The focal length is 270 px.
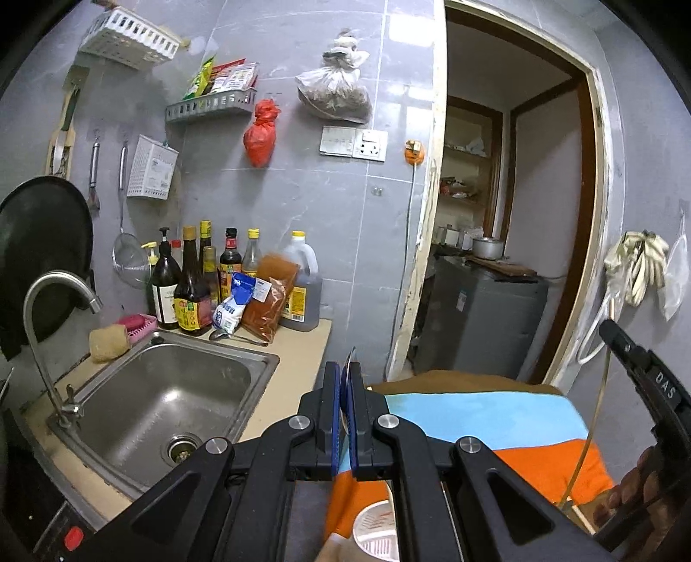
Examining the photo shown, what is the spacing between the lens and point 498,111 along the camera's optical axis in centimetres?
139.6

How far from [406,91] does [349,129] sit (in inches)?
8.09

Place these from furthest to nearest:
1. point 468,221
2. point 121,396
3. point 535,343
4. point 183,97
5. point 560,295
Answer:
point 468,221 → point 535,343 → point 560,295 → point 183,97 → point 121,396

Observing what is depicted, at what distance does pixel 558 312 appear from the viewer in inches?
32.71

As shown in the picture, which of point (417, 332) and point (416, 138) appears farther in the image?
point (417, 332)

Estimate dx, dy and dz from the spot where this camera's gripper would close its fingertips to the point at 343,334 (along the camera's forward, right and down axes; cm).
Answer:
(66.3, 0.9, 6.5)

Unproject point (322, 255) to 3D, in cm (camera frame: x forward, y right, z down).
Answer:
(71.8, -5.0, -12.5)

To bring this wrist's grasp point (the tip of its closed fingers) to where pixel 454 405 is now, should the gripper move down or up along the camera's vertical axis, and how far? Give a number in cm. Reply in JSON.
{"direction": "down", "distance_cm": 16.3}

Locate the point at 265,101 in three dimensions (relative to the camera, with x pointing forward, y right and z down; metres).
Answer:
(0.531, -0.198, -0.521)

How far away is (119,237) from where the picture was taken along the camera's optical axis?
472mm

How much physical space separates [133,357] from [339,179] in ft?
2.21

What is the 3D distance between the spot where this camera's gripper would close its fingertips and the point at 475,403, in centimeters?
44.5

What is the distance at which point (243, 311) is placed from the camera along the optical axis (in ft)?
2.09

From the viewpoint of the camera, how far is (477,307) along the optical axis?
1.09 meters

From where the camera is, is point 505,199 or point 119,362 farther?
point 505,199

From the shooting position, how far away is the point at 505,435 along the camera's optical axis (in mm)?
368

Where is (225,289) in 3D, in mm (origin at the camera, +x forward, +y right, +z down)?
(694, -322, -33)

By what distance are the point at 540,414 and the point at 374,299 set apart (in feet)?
1.76

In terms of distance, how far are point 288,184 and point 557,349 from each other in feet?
3.79

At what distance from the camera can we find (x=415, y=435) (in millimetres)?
70

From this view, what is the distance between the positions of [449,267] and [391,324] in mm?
771

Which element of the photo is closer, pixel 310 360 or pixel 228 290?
pixel 310 360

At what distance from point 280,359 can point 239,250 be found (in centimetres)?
35.9

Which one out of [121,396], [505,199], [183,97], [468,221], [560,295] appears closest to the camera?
[121,396]

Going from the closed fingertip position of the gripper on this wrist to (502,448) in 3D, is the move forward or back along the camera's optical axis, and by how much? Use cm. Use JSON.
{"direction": "forward", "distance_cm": 21.2}

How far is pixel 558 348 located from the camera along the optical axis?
0.80 meters

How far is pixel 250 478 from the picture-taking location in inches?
2.07
